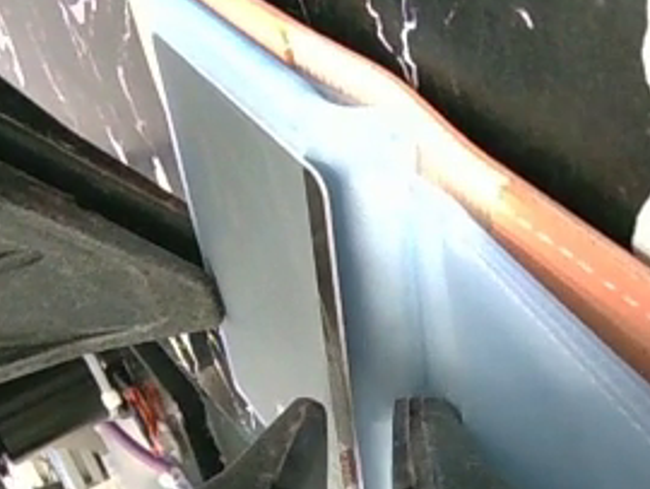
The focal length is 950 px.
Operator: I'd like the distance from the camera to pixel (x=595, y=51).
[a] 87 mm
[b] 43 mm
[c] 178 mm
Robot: a
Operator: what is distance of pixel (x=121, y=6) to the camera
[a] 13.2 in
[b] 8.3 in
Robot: b
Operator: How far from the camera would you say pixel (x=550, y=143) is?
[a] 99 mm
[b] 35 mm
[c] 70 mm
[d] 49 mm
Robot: a
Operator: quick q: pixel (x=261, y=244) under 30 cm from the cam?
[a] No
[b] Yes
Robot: b
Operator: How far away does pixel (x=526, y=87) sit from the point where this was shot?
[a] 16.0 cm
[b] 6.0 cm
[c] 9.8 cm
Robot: c
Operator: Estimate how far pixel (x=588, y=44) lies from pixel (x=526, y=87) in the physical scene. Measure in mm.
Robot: 12 mm.
